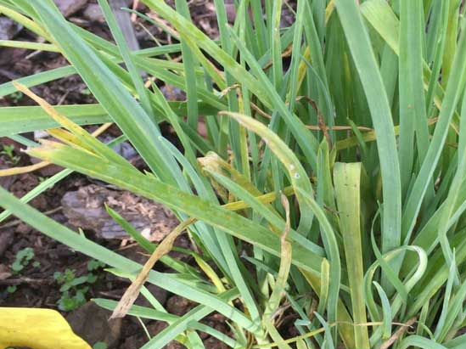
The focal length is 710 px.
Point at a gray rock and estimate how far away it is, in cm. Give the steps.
Position in the image: (122, 203)
Opposite edges: (61, 202), (176, 224)
Size in the image = √((176 - 61)² + (224 - 202)²) = 117 px
Actual size ≈ 8.1 cm
Depth = focal length · actual size / size in the image = 710 · 8.1 / 117 = 49.2 cm
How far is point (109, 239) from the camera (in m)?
0.495
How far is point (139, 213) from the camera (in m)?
0.493
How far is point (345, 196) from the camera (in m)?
0.322
